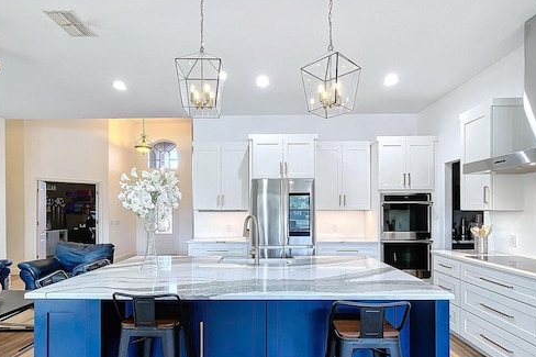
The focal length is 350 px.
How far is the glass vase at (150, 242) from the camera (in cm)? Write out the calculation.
Edge pixels: (153, 222), (150, 266)
Actual size ≈ 33.0 cm
Size in the image = sqrt((153 - 150)^2 + (266 - 222)^2) = 44 px
Distance = focal length * actual size / size in the image = 350 * 33.0 / 44 = 262.5 cm
